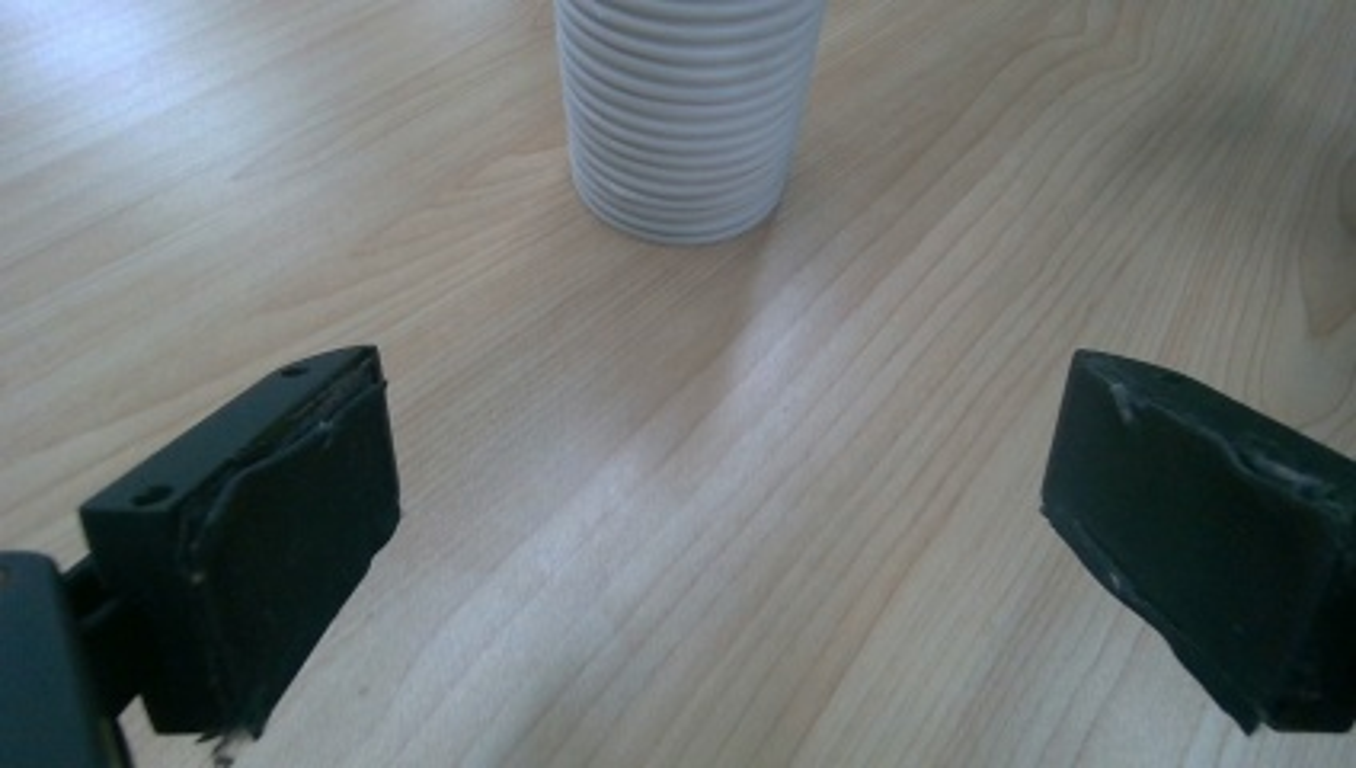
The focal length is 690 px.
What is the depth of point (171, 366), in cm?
18.5
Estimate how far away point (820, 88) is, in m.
0.265
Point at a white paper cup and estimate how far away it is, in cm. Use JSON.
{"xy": [685, 72], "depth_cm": 16.6}
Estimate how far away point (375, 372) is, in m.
0.089
